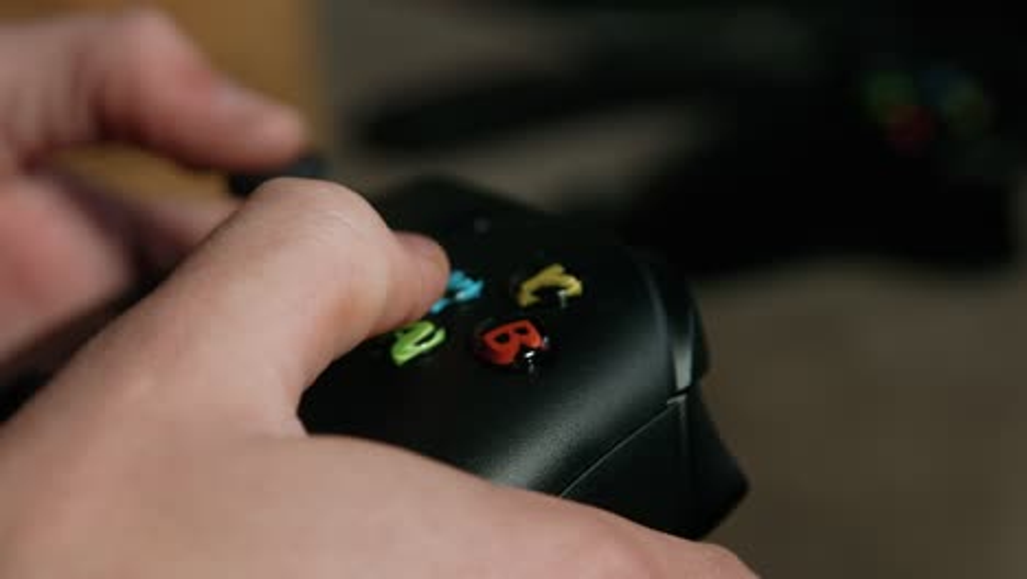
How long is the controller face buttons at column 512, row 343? approximately 1.1 cm
